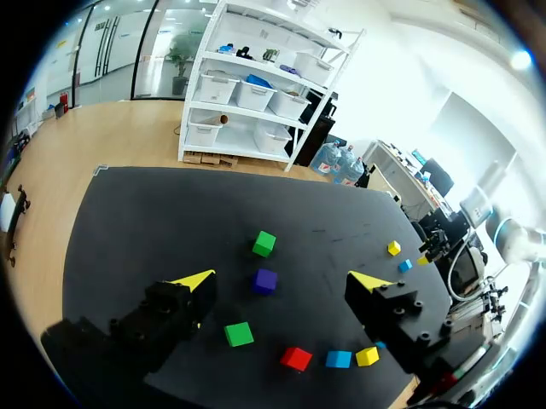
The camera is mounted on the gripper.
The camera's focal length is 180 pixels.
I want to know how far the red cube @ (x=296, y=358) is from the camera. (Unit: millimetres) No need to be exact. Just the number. 184
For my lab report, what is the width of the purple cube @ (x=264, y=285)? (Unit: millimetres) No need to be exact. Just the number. 35
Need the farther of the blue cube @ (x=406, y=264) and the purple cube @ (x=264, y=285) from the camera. blue cube
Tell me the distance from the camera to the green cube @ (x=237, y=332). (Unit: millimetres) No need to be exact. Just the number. 185
